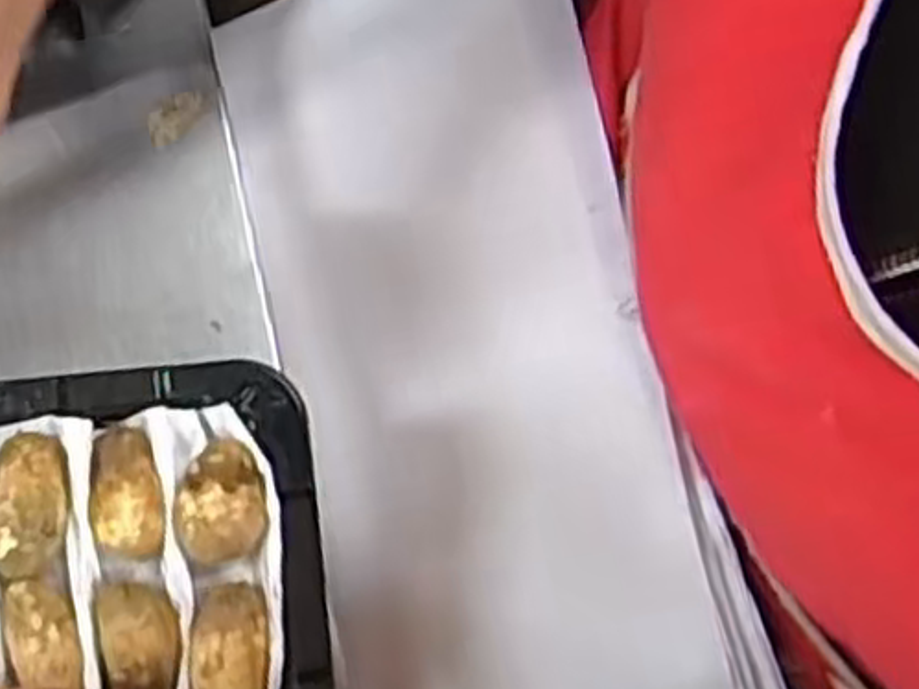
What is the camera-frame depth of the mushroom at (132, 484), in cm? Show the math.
Opposite edges: (127, 422), (127, 561)
Physical size across the line of sight ≈ 3.8 cm
Size in pixels = 561 - 422 = 139 px
Focal length ≈ 1240 px
Depth = focal length × physical size / size in pixels = 1240 × 3.8 / 139 = 33.9 cm
